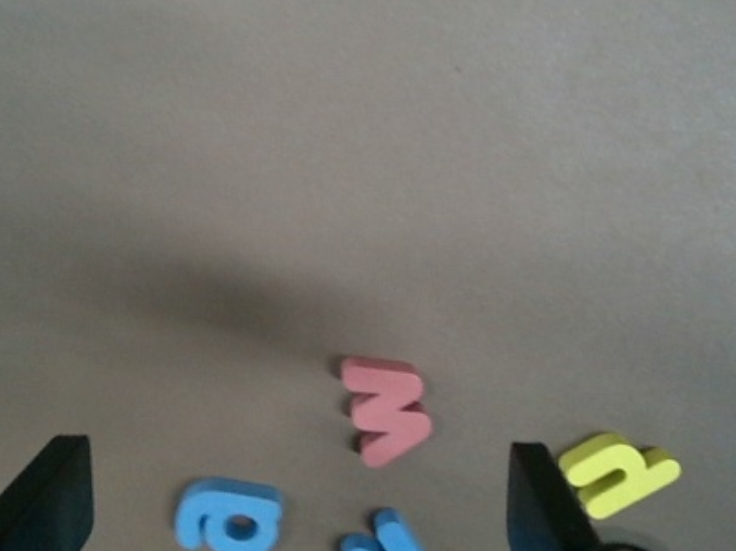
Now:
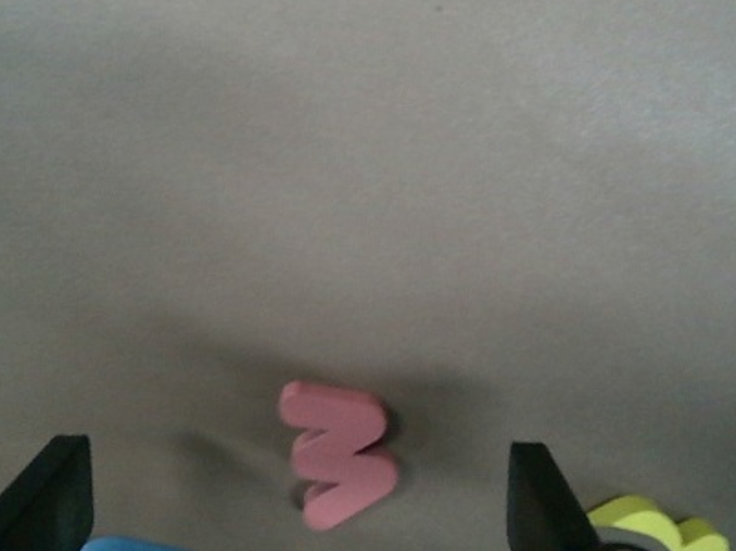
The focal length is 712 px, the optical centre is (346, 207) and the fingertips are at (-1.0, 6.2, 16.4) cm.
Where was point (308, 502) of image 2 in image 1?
[364, 447]
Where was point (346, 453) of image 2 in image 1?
[393, 410]
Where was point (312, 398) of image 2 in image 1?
[365, 369]
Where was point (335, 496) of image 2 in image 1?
[385, 442]
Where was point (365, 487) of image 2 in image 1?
[407, 435]
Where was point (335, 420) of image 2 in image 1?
[384, 385]
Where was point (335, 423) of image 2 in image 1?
[384, 388]
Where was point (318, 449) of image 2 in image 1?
[372, 408]
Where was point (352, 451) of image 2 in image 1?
[397, 408]
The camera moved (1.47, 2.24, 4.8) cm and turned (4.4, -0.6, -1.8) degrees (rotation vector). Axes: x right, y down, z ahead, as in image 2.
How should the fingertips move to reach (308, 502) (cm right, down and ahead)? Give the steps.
Same point in image 1: (364, 447)
Lens distortion: small
With the camera's turn undone = (364, 447) rotated by (-4.4, 0.6, 1.8) degrees = (363, 510)
Parallax in x = 363 - 308 = 55 px
Pixels from centre = 363 - 346 = 17 px
Depth = (focal length × move right - pixels from centre × move ahead) / parallax = (712 × 1.47 - 17 × 4.8) / 55 = (1046.64 - 81.6) / 55 = 965.04 / 55 = 17.5 cm
Right of the camera = (x - centre x) × depth / focal length = (308 - 346) × 17.5 / 712 = -0.9 cm
Down from the camera = (y - centre y) × depth / focal length = (502 - 207) × 17.5 / 712 = 7.3 cm
From the fingertips = (right, down, depth) - fingertips = (-0.9, 7.3, 17.5) - (-1.0, 6.2, 16.4) = (0.1, 1.1, 1.1) cm
Between the fingers? maybe
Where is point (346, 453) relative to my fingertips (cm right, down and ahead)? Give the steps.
Same point in image 1: (393, 410)
Lens distortion: small
With the camera's turn undone = (393, 410) rotated by (-4.4, 0.6, 1.8) degrees = (394, 472)
Parallax in x = 394 - 346 = 48 px
Pixels from centre = 394 - 346 = 48 px
Depth = (focal length × move right - pixels from centre × move ahead) / parallax = (712 × 1.47 - 48 × 4.8) / 48 = (1046.64 - 230.4) / 48 = 816.24 / 48 = 17.0 cm
Right of the camera = (x - centre x) × depth / focal length = (346 - 346) × 17.0 / 712 = 0.0 cm
Down from the camera = (y - centre y) × depth / focal length = (453 - 207) × 17.0 / 712 = 5.9 cm
From the fingertips = (right, down, depth) - fingertips = (0.0, 5.9, 17.0) - (-1.0, 6.2, 16.4) = (1.0, -0.3, 0.6) cm
Between the fingers? maybe
